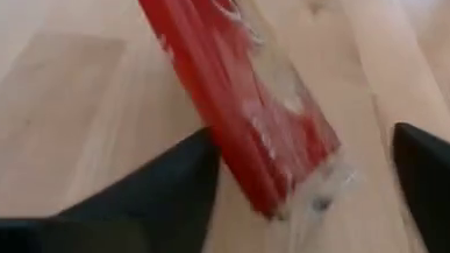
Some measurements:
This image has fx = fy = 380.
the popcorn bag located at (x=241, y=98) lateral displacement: left: 0.018 meters
